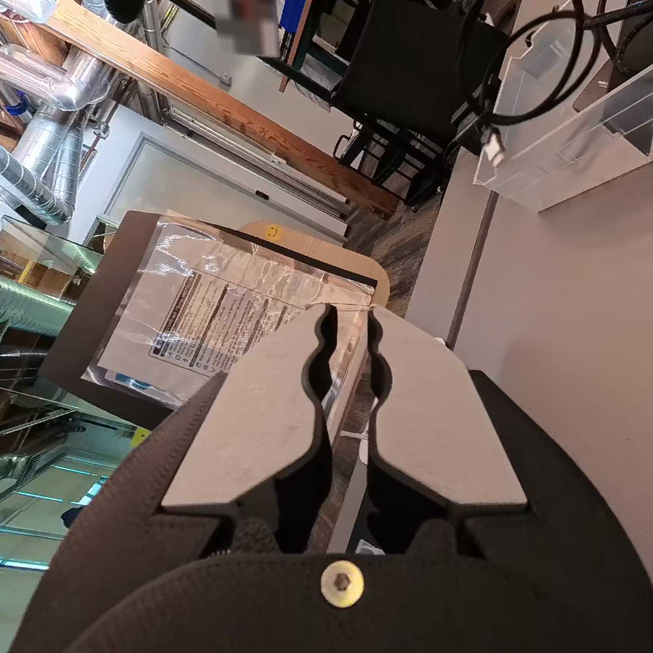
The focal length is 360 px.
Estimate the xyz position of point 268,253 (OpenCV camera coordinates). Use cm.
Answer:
(-7.8, -10.1, 50.6)

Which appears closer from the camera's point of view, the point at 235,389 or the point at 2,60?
the point at 235,389

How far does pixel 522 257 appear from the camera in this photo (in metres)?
0.454

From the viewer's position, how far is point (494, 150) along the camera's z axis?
1.258 ft

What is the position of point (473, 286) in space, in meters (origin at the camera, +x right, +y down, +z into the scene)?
(0.224, -0.060, 0.526)

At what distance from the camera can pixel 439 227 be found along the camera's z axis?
0.706 m

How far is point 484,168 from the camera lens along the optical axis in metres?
0.444

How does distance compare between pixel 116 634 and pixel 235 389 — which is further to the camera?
pixel 235 389

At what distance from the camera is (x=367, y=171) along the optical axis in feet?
14.911

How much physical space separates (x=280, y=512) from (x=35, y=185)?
3.486 metres

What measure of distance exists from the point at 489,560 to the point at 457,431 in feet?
0.087

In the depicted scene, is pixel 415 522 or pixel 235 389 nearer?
pixel 415 522

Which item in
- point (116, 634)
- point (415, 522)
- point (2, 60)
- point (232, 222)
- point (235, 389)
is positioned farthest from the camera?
point (232, 222)

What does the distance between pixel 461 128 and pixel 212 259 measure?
50.3 cm

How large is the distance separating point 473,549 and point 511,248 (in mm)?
505

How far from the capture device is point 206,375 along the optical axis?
475 mm

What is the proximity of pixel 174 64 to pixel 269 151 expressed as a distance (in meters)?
0.825

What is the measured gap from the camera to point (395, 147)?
2.388 metres

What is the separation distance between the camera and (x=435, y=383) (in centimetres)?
9.0

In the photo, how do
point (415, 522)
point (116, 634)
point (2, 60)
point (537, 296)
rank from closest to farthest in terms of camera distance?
point (116, 634) → point (415, 522) → point (537, 296) → point (2, 60)

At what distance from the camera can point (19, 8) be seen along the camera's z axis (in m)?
2.246

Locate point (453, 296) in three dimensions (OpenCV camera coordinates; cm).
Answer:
(20.7, -4.9, 56.7)

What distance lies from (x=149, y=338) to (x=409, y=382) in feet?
1.514
